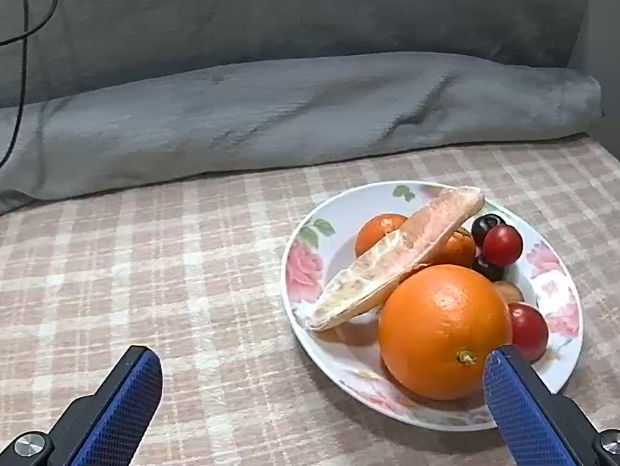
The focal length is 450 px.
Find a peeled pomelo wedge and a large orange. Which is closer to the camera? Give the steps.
Peeled pomelo wedge: pixel (369, 280), depth ≈ 22.4 cm
Large orange: pixel (447, 316), depth ≈ 18.0 cm
Compare the depths: 18.0 < 22.4
Answer: large orange
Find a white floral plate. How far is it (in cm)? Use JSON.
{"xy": [321, 244], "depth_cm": 27.2}
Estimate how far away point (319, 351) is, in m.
0.21
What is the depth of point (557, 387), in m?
0.20
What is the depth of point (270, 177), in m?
0.36
